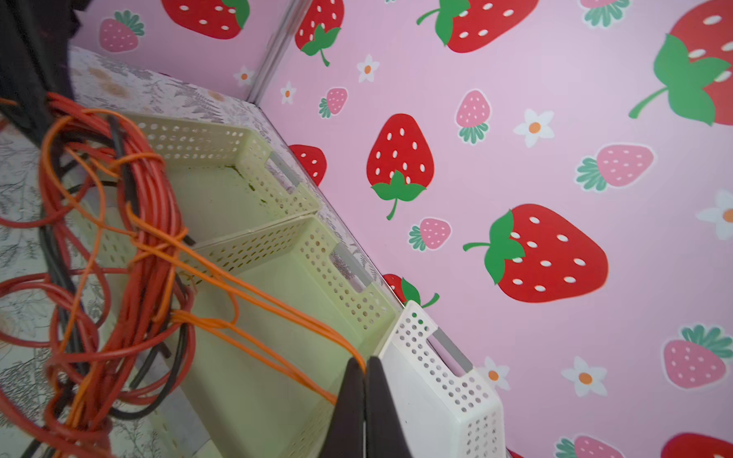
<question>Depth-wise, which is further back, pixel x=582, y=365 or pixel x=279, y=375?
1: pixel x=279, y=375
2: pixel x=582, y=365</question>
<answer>2</answer>
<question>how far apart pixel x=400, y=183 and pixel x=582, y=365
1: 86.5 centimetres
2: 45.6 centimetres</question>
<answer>2</answer>
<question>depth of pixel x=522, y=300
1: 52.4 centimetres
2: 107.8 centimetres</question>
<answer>1</answer>
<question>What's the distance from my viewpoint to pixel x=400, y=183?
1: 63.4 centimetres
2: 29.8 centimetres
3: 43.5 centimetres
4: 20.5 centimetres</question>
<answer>1</answer>
